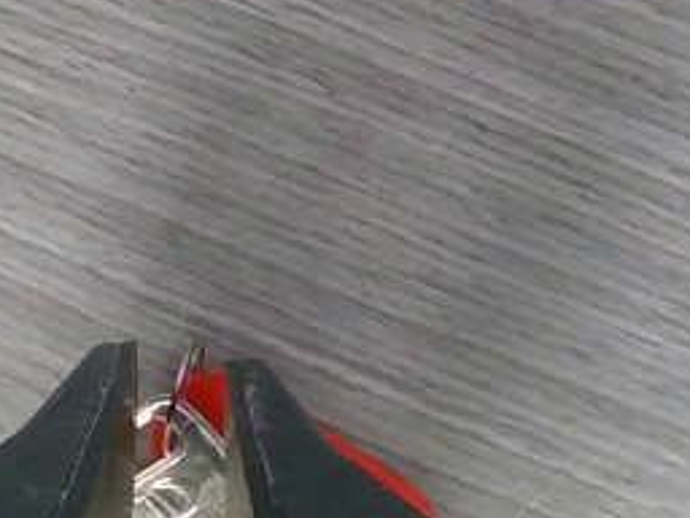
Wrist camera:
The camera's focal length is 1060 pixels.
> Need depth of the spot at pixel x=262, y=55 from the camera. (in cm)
Roughly 16.2 centimetres from the viewpoint.
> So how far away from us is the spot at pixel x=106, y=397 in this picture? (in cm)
12.3 centimetres or so.
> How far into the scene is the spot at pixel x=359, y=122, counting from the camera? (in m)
Roughly 0.162 metres.
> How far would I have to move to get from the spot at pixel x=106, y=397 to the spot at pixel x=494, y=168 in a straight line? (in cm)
Roughly 7.1 centimetres.
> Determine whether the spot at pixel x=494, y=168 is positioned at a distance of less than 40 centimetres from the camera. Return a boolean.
true
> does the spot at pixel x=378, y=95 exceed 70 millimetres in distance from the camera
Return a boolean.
true
